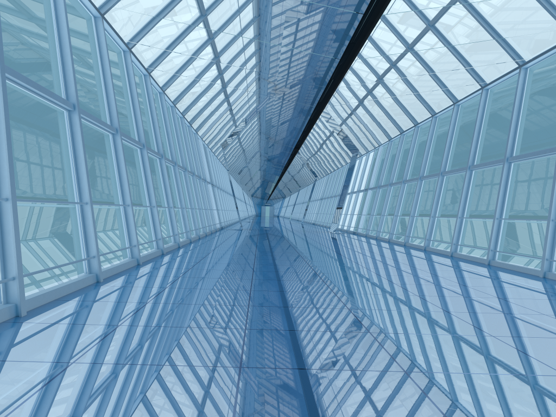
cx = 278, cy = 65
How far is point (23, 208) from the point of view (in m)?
28.9

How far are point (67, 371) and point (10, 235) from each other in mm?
1876

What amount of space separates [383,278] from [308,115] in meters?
6.44

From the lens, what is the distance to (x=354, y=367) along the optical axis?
9.38ft

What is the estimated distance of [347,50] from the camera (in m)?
8.14

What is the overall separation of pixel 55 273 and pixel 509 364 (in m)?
28.2

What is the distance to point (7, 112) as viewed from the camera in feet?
14.5

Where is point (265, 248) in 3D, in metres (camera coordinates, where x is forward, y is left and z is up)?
(12.07, 0.32, -4.81)

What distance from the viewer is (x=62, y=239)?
1003 inches

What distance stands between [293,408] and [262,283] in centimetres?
411

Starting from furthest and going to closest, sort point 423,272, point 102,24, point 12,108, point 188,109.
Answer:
point 12,108 → point 188,109 → point 102,24 → point 423,272

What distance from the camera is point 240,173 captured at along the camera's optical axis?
4233 cm

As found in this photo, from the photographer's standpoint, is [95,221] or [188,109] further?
[95,221]

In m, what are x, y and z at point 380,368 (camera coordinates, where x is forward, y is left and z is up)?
(2.87, -0.64, -1.89)

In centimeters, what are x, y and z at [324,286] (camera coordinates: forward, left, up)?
(600, -61, -289)

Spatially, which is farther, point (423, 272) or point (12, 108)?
point (12, 108)

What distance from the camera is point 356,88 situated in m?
10.5

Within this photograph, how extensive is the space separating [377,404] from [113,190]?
23.0m

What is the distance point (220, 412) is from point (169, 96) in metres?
13.6

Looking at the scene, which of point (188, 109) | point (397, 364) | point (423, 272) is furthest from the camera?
point (188, 109)

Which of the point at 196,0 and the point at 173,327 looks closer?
the point at 173,327

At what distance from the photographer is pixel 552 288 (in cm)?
657

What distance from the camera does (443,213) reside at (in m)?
29.5
